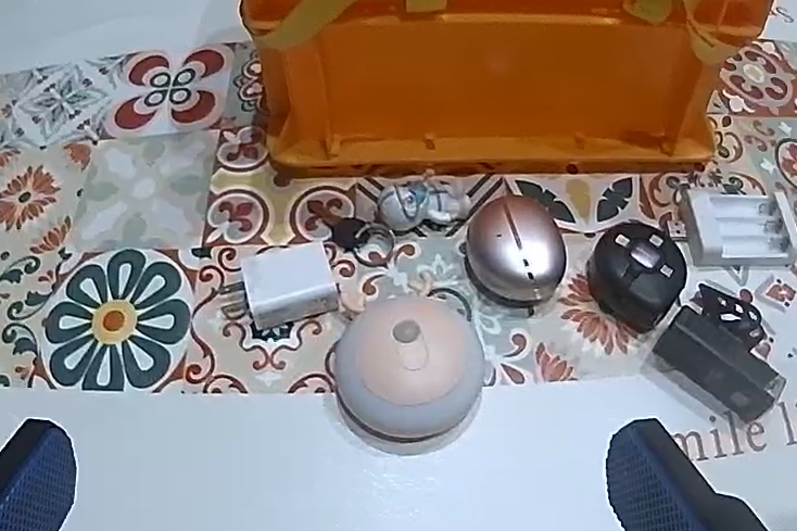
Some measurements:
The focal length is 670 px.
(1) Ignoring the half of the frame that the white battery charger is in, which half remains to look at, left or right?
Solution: left
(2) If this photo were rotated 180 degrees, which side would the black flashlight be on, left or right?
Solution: left
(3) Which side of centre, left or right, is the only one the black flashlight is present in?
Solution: right
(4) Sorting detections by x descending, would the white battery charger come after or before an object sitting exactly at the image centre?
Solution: before
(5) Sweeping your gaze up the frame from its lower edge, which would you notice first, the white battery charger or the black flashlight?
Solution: the black flashlight
